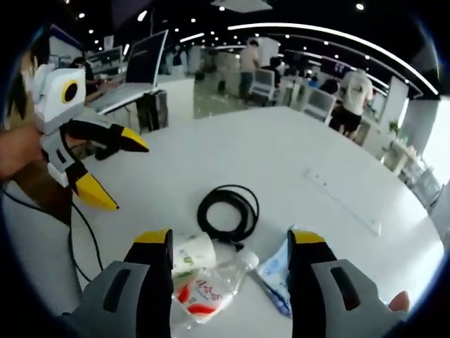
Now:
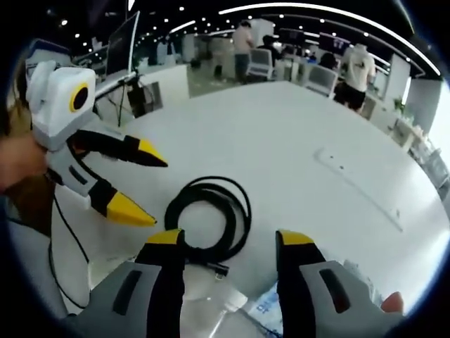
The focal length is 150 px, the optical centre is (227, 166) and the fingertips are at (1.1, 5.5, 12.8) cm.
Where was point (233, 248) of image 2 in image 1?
[247, 232]
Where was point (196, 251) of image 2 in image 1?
[221, 233]
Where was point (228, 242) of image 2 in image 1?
[243, 228]
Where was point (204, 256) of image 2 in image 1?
[227, 236]
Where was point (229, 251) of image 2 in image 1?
[244, 234]
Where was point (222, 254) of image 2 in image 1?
[240, 235]
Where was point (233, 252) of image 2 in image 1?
[246, 235]
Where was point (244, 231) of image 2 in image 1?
[253, 222]
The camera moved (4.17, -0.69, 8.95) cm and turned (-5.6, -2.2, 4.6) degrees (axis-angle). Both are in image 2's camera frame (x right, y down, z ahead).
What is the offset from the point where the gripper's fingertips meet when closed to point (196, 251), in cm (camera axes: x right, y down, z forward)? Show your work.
Match in image 1: (221, 233)
Lens distortion: too large to triangulate
Depth by eye ~ 13.6 cm
Right of the camera ~ -3.3 cm
Down from the camera ~ 9.0 cm
From the fingertips = (right, down, depth) - fingertips = (-3.3, 9.0, 13.6) - (1.1, 5.5, 12.8) = (-4.4, 3.5, 0.8) cm
If I closed now, would that point be between the fingertips? no
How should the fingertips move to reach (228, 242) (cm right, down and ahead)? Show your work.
Match in image 1: (243, 228)
Lens distortion: small
Corrected for the turn = (243, 228) rotated by (5.6, 2.2, -4.6) degrees = (252, 210)
Parallax in y = 210 - 242 = -32 px
Pixels from centre = 210 - 166 = 44 px
Depth = (focal length * move down - pixels from centre * move ahead) / parallax = (150 * (-0.69) - 44 * 8.95) / (-32) = (-103.5 - 393.8) / (-32) = -497.3 / (-32) = 15.5 cm
Right of the camera ~ 0.0 cm
Down from the camera ~ 8.7 cm
From the fingertips = (right, down, depth) - fingertips = (0.0, 8.7, 15.5) - (1.1, 5.5, 12.8) = (-1.1, 3.2, 2.7) cm
If I closed now, would that point be between the fingertips? no
